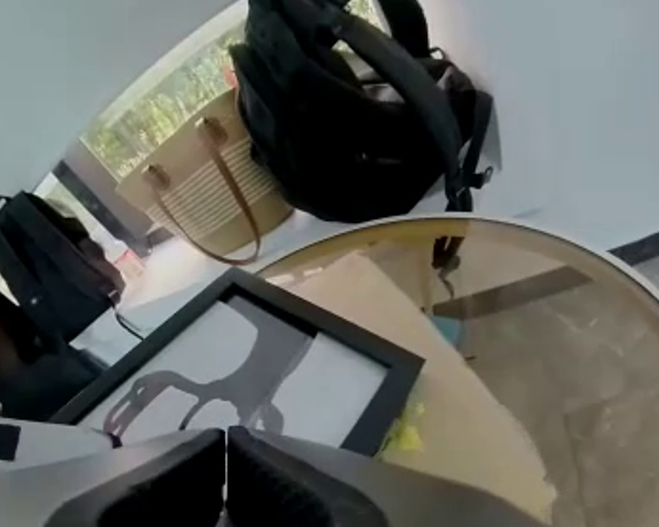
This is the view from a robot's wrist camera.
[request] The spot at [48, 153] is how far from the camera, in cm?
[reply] Roughly 51.7 cm from the viewpoint.
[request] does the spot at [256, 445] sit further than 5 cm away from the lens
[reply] Yes.
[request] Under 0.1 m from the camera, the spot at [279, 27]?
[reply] No.
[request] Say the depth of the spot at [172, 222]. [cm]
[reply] 54.6 cm.
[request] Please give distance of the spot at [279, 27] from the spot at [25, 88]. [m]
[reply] Approximately 0.730 m.
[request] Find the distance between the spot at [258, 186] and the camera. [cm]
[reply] About 54.6 cm.
